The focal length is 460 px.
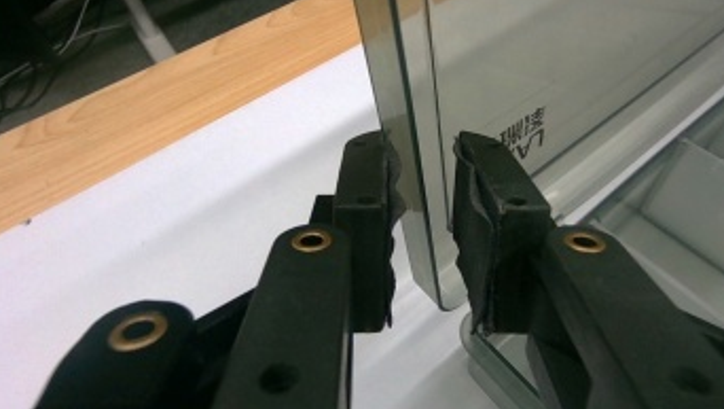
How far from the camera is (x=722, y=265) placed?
0.507 feet

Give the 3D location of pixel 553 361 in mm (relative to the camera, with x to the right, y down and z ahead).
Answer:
(31, 25, 72)

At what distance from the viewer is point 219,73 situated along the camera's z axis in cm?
29.2

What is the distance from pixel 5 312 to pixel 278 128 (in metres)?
0.131

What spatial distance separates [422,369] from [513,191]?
92 millimetres

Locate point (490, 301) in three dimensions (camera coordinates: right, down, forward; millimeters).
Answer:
(24, 18, 84)

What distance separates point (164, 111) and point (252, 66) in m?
0.060

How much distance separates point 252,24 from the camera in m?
0.320

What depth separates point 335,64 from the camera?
25.2cm

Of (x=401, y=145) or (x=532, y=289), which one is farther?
(x=401, y=145)

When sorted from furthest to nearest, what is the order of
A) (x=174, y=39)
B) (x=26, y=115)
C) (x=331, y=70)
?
1. (x=174, y=39)
2. (x=26, y=115)
3. (x=331, y=70)

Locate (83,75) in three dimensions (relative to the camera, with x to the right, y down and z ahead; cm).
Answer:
(-84.7, -39.6, 144.0)

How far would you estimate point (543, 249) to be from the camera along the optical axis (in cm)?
7.4

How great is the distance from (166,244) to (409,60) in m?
0.144

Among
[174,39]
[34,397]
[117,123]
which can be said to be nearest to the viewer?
[34,397]

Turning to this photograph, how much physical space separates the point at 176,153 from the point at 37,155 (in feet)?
0.328

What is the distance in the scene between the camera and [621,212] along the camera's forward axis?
0.173m

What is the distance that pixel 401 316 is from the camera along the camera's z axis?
0.540ft

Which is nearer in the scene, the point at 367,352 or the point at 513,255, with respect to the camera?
the point at 513,255

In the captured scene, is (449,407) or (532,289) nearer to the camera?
(532,289)

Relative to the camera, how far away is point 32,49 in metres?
1.304

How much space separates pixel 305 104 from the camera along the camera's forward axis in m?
0.236

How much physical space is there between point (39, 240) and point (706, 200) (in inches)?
10.20
